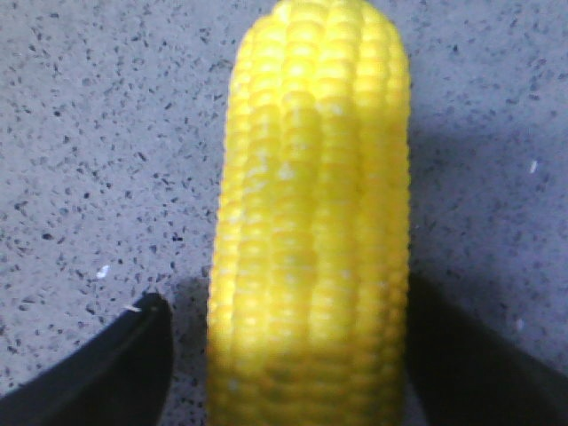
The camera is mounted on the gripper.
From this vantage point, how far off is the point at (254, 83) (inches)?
4.3 inches
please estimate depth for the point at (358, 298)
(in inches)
3.7 inches
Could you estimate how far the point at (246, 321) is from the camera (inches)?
3.7 inches
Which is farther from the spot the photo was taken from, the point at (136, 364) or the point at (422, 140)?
The point at (422, 140)
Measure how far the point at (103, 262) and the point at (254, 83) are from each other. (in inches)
3.0 inches
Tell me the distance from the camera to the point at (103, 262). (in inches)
5.5 inches
